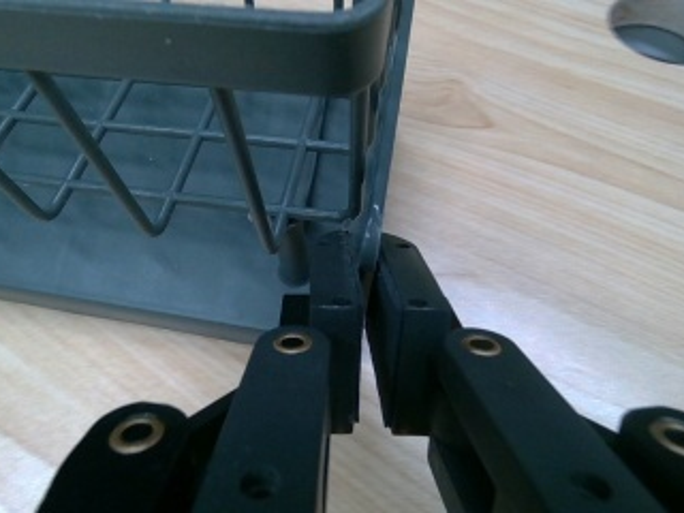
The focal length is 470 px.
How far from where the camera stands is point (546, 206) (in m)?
0.16

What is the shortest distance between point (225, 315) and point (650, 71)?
0.19 meters

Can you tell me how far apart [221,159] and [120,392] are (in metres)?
0.09

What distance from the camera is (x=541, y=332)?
13.8 centimetres

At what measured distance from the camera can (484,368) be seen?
0.07 m

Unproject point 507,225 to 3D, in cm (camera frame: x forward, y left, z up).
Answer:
(15.5, -5.4, 1.0)

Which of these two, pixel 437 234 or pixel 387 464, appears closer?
pixel 387 464

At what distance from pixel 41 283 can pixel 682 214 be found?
21.0cm

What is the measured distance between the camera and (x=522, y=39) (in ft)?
0.64

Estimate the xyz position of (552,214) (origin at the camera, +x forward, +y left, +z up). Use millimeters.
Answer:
(156, -70, 14)

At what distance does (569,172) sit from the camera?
164 millimetres

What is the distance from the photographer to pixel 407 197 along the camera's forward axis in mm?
160

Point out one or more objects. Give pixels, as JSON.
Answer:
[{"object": "basket", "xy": [135, 41]}]

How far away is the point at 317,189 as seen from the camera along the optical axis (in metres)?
0.16

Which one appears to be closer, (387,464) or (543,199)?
(387,464)

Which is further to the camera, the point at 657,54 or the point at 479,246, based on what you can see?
the point at 657,54

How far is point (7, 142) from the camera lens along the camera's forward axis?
172 millimetres
